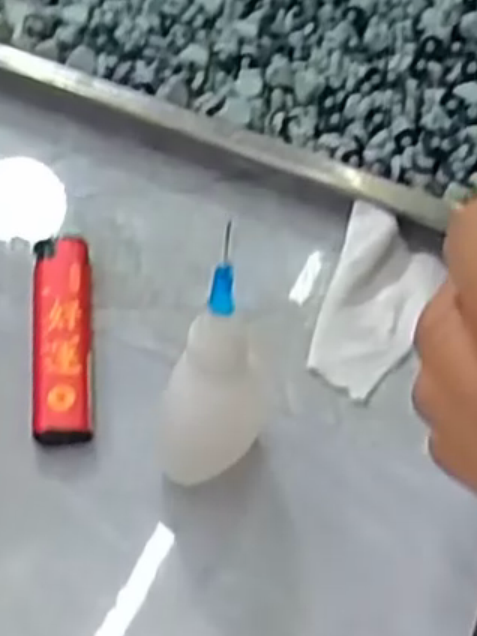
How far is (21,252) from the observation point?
333mm

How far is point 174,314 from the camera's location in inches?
12.87

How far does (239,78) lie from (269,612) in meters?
0.216

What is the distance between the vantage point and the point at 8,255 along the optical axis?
0.332m

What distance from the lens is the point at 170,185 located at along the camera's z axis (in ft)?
1.204

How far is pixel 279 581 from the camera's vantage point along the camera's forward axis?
0.274m

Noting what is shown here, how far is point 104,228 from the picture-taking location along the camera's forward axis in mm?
346

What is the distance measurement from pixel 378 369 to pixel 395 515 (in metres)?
0.051

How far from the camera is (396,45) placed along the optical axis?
1.343 ft

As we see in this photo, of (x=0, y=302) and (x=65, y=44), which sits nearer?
(x=0, y=302)

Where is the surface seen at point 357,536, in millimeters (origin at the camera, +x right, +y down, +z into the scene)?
(35, 64, 285)

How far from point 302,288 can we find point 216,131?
2.78 inches

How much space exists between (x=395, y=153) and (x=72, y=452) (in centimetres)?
17.1

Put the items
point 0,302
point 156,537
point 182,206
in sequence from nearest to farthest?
point 156,537 → point 0,302 → point 182,206

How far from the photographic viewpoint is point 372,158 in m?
0.363

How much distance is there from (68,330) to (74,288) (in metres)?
0.018

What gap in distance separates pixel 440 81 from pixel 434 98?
0.036ft

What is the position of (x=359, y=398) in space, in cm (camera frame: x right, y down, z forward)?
(3.9, 2.6, 31.1)

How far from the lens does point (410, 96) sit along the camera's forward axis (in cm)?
38.7

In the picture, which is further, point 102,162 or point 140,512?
point 102,162

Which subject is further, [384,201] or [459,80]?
[459,80]

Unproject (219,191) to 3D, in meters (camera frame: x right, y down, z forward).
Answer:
(-0.007, -0.049, 0.368)

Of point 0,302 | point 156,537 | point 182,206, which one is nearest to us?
point 156,537
